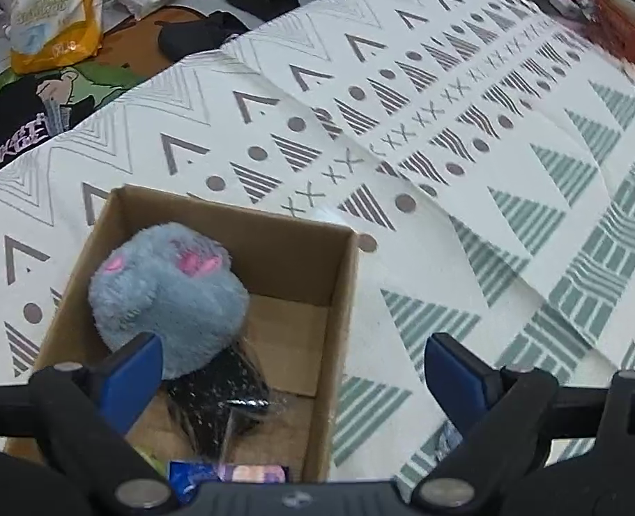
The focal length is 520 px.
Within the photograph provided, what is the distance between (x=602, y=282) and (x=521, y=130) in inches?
7.30

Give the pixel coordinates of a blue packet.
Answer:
(189, 478)

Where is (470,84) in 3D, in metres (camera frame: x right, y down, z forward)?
(0.169, -0.187, 0.528)

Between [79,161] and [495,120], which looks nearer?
[79,161]

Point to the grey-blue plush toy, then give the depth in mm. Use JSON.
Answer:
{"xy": [169, 300], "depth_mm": 274}

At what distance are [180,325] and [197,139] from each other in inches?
9.02

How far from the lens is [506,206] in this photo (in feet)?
1.49

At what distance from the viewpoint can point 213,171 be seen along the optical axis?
441mm

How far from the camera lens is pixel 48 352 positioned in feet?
0.83

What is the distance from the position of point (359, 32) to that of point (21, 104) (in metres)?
0.72

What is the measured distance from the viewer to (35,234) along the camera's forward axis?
38.7 centimetres

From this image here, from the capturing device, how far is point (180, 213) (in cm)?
31.9

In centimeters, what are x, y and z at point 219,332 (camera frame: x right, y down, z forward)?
(-5.7, 4.4, 29.6)

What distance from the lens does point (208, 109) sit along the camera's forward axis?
47.0 centimetres

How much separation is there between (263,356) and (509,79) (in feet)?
1.37

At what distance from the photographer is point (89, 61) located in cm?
114.3

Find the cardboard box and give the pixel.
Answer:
(336,311)

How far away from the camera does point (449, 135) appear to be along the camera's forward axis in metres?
0.49

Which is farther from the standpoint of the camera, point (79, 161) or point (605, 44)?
point (605, 44)

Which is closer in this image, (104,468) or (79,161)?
(104,468)
